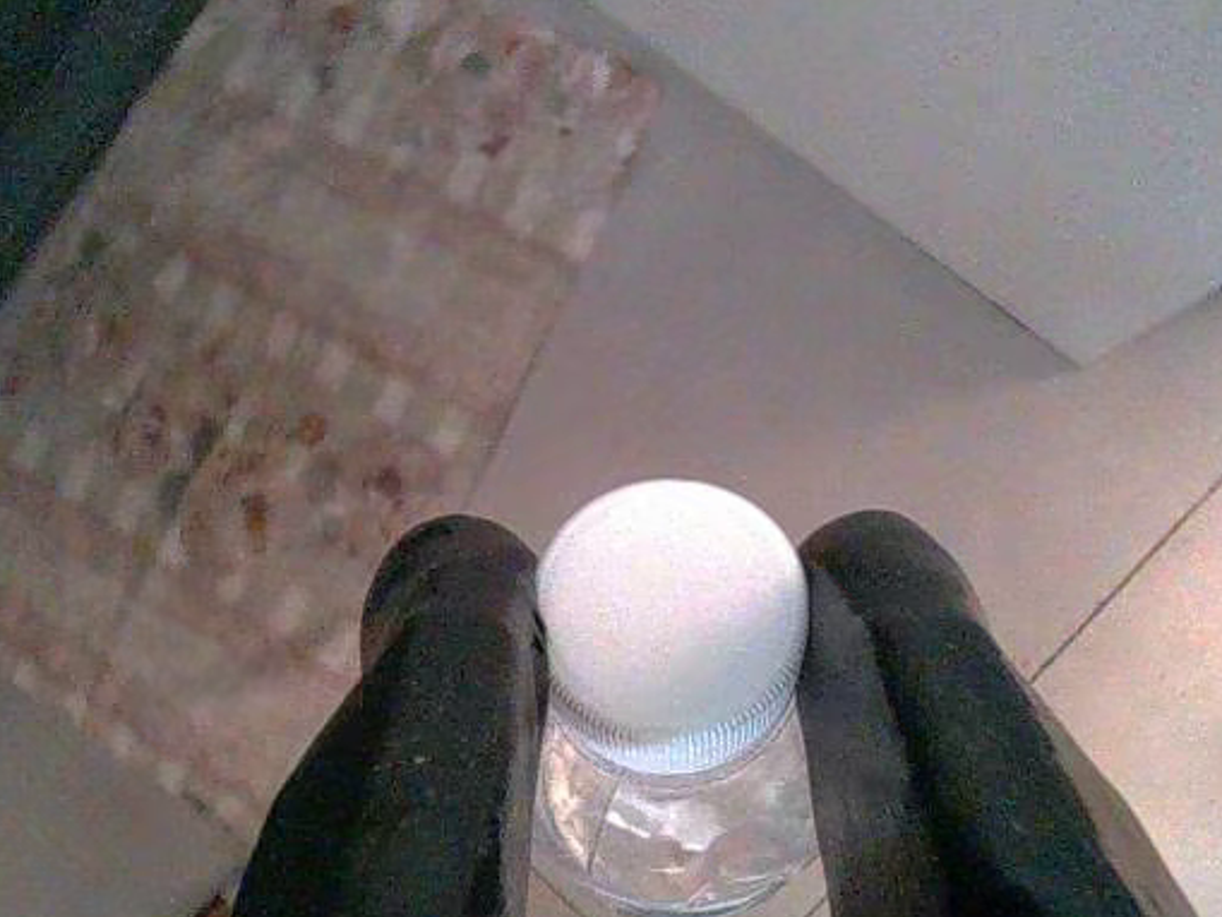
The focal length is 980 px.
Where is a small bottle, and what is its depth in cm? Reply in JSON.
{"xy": [675, 800], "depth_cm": 10.4}
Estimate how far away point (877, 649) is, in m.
0.073
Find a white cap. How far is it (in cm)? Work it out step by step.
Position in the image: (671, 579)
Edge pixels: (672, 481), (672, 774)
Size in the image = 774 − 481 = 293 px
True size ≈ 2.8 cm
Distance from the camera = focal length × true size ÷ size in the image = 980 × 2.8 ÷ 293 = 9.4 cm
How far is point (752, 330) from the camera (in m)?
0.644
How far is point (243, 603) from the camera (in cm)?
73.3
